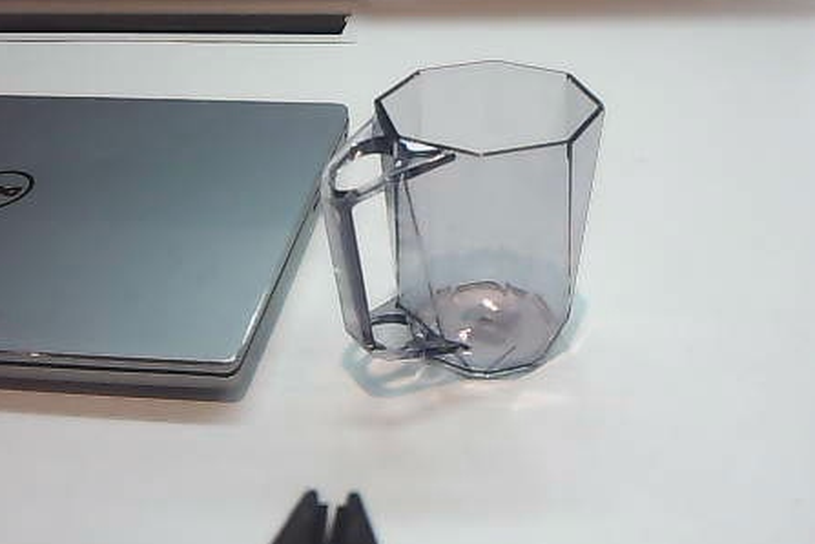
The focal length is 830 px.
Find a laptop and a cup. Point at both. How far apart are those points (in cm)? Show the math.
Laptop: at (95, 243), depth ≈ 37.6 cm
Cup: at (480, 269), depth ≈ 29.9 cm
Difference in the image plane ≈ 16.8 cm
Depth difference = 37.6 − 29.9 = 7.7 cm
Straight-line distance = √(difference in the image plane² + depth difference²) = √(16.8² + 7.7²) = 18.5 cm
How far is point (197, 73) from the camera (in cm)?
60.1
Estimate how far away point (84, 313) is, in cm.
33.3
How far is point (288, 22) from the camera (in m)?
0.691
